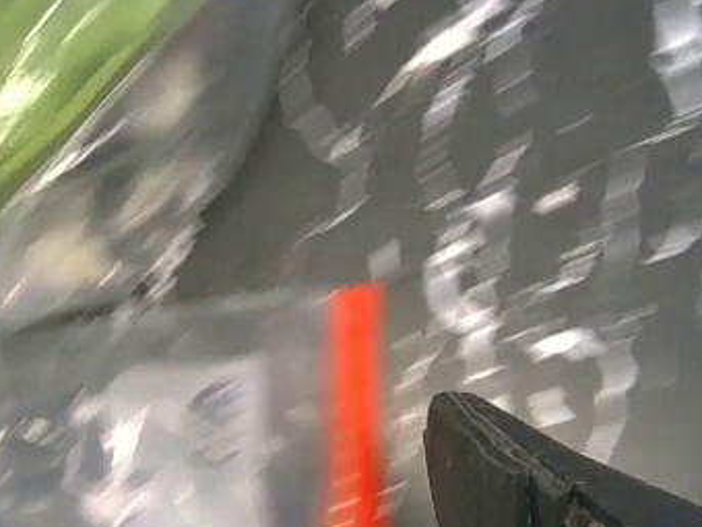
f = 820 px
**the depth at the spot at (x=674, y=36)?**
290 mm

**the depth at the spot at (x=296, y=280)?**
266 mm

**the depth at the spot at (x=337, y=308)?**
264 mm

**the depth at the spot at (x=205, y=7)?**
229 mm

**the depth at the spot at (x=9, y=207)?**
195 mm

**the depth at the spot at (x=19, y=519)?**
244 mm

